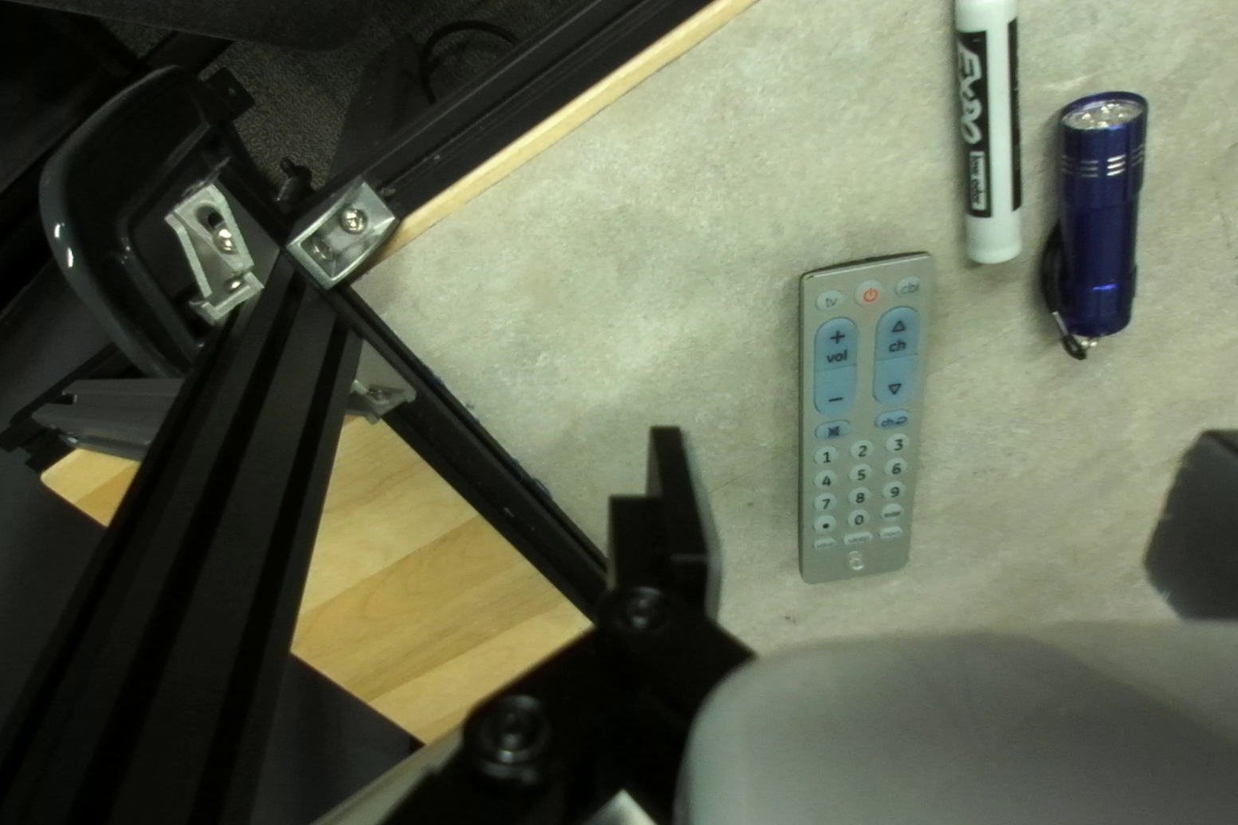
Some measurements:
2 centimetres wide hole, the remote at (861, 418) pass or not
no
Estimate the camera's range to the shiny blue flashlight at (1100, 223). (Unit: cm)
29.6
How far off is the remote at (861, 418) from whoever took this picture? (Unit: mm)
335
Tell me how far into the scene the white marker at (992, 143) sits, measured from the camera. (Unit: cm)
27.9
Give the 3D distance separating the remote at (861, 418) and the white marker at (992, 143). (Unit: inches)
4.2
